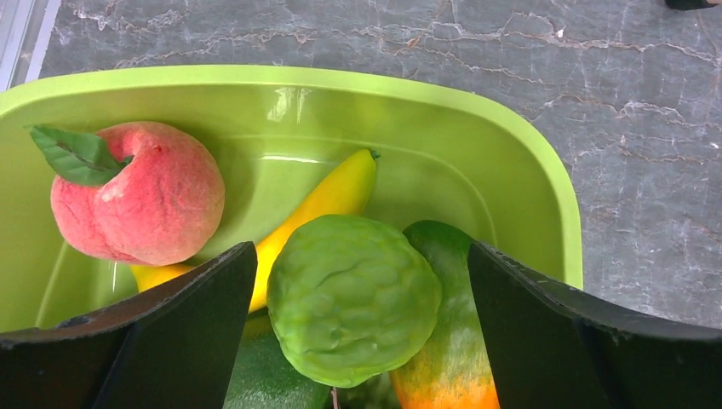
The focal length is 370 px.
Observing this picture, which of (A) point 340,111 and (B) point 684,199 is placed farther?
(B) point 684,199

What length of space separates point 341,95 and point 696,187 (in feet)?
0.781

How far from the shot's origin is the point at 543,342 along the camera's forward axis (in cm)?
8.8

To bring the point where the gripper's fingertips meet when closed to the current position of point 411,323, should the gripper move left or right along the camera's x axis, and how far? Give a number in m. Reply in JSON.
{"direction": "right", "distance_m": 0.019}

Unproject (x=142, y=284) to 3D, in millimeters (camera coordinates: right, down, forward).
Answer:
(-127, 44, 207)

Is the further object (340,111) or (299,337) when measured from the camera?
(340,111)

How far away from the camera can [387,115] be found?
6.84 inches

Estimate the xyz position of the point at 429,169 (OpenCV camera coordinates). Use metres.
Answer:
(0.037, -0.022, 0.221)

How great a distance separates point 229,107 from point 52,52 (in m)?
0.149

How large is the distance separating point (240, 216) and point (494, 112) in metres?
0.156

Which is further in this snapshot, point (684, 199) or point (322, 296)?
point (684, 199)

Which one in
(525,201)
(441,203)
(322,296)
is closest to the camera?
(322,296)

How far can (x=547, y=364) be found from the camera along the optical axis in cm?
8.6

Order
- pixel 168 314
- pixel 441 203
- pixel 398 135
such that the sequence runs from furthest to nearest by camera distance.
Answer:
pixel 441 203, pixel 398 135, pixel 168 314

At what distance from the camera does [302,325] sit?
0.134 meters

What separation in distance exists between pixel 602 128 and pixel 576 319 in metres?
0.204

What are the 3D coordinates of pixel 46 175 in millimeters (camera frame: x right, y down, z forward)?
(-161, -16, 183)

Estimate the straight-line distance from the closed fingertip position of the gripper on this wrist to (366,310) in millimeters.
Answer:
26

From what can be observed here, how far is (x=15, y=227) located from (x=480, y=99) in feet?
0.746

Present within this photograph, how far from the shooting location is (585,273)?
0.235 metres

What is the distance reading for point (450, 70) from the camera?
23.1 centimetres

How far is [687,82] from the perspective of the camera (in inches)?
9.16

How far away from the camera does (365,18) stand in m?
0.230

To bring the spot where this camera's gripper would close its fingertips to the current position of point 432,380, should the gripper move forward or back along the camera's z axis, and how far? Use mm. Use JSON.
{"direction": "forward", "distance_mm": 29}

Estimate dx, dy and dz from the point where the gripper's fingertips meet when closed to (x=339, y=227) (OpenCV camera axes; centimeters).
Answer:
(-0.9, -0.9, 0.3)

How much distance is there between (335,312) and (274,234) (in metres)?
0.082

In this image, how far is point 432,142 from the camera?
7.78 inches
